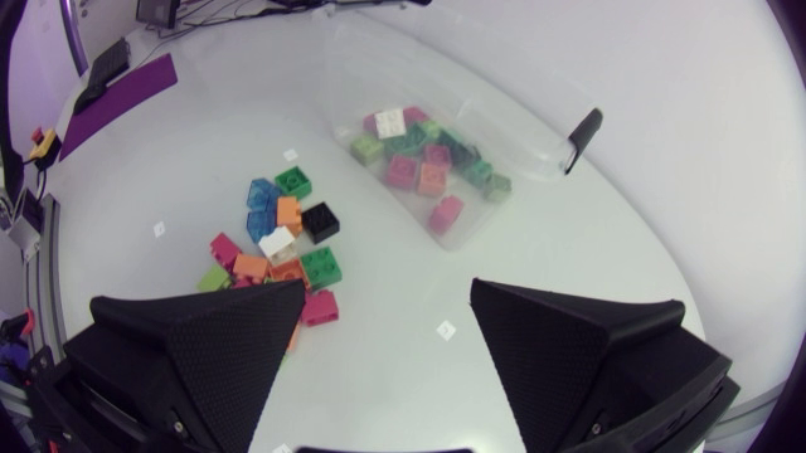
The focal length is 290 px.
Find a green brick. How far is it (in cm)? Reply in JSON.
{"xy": [320, 264], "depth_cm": 25.9}
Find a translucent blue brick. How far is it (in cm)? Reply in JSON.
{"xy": [261, 218], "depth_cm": 26.7}
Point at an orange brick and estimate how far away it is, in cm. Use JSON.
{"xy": [249, 269], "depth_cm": 23.2}
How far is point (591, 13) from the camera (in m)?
0.33
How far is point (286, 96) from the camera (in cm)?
43.1
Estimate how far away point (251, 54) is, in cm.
51.3
